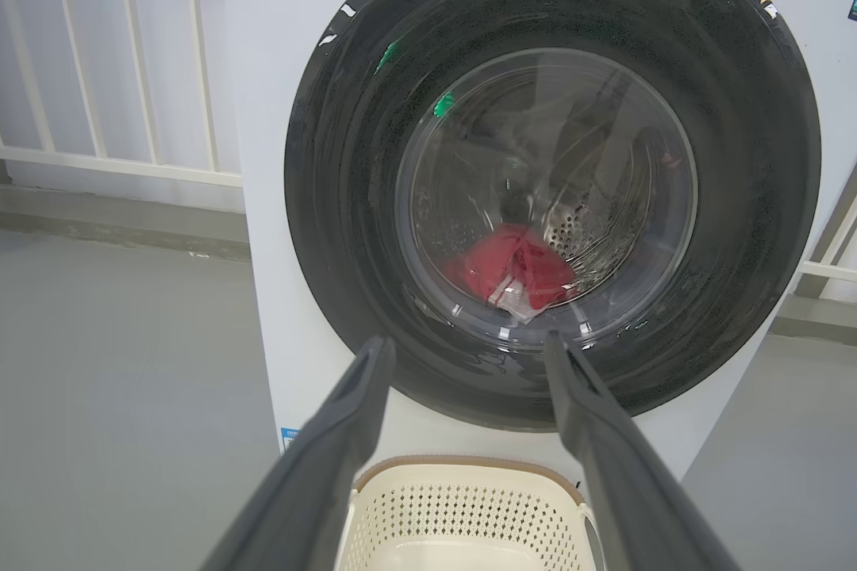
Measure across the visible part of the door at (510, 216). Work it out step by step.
True size ≈ 45.8 cm
Edge pixels: (287, 216), (812, 216)
Size in the image = 812 − 287 = 525 px
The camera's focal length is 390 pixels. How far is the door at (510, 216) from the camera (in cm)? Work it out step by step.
Distance from the camera = focal length × true size ÷ size in the image = 390 × 45.8 ÷ 525 = 34.0 cm
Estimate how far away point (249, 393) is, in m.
0.701
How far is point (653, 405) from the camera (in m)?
0.416
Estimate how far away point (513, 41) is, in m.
0.303
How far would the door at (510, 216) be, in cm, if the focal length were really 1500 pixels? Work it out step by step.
Distance from the camera = focal length × true size ÷ size in the image = 1500 × 45.8 ÷ 525 = 130.9 cm
